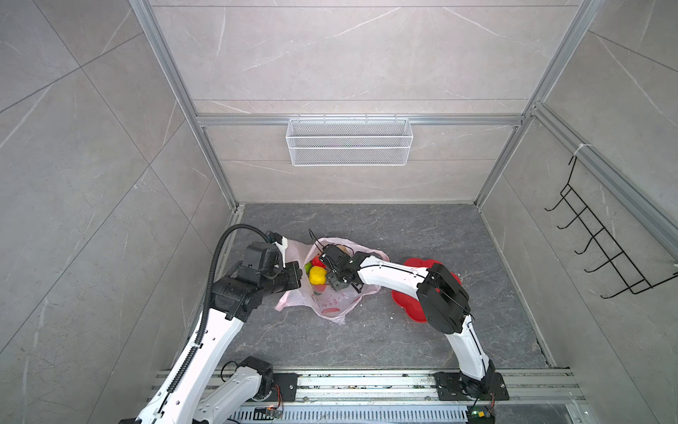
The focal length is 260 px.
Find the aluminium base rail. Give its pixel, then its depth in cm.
(282, 390), 74.2 cm
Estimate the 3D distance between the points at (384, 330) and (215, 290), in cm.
58.3
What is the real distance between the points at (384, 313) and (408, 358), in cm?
15.5
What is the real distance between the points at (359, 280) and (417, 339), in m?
0.346
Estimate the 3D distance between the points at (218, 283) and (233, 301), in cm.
5.3
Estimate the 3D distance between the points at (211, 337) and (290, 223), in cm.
75.3
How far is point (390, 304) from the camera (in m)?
0.916
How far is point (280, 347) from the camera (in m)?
0.825
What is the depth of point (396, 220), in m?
1.167
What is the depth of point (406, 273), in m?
0.582
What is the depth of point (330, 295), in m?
0.895
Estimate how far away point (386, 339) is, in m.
0.842
